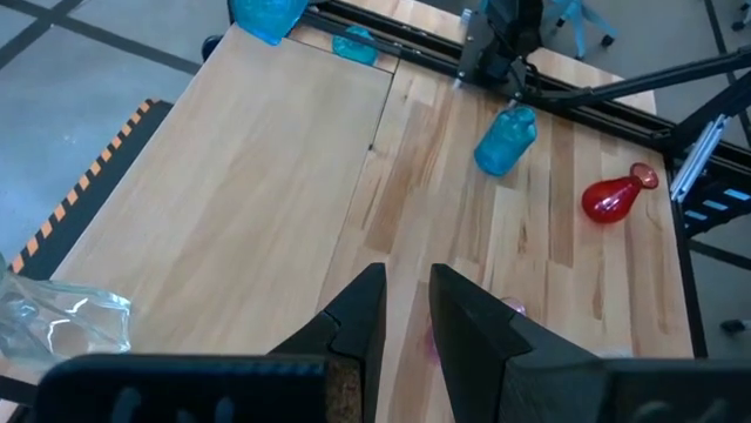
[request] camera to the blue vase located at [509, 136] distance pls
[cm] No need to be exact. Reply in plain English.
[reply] The distance from the camera to the blue vase located at [509, 136] is 55 cm.
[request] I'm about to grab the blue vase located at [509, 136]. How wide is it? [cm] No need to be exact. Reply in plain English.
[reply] The blue vase located at [509, 136] is roughly 6 cm across.
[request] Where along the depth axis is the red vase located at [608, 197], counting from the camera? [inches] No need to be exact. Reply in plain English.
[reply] Measured from the camera, the red vase located at [608, 197] is 22 in away.
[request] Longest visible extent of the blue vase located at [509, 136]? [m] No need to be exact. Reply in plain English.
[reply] Measured end to end, the blue vase located at [509, 136] is approximately 0.11 m.
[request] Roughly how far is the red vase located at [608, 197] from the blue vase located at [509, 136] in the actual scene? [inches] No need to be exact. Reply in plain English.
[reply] The red vase located at [608, 197] and the blue vase located at [509, 136] are 7 in apart.
